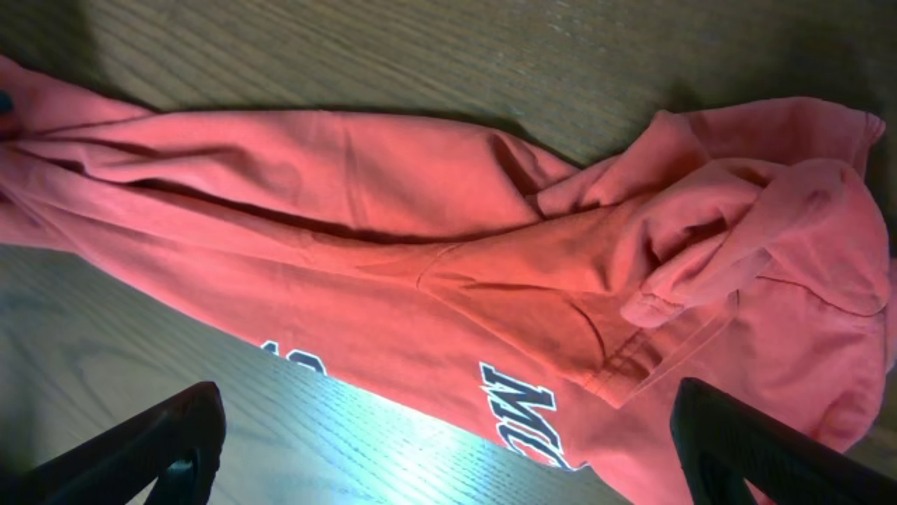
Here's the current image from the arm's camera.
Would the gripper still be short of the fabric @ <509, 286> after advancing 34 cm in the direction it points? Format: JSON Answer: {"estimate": false}
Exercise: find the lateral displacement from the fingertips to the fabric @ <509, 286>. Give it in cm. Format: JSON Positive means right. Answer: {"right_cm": 3.5}
